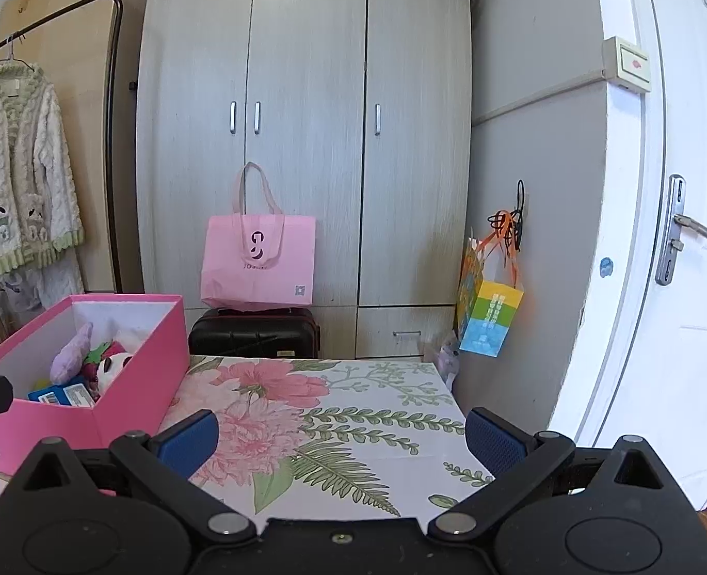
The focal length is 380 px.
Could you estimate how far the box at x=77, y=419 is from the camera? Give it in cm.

Close to 23.6 cm.

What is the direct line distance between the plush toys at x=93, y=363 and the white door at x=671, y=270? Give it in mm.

988 mm

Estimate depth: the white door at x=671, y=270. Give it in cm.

57.3 cm from the camera.

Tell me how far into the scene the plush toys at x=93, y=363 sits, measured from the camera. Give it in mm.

Somewhere near 398 mm.

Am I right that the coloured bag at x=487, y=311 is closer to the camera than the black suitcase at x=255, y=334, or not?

yes

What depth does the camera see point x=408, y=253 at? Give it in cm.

122.9 cm, roughly.

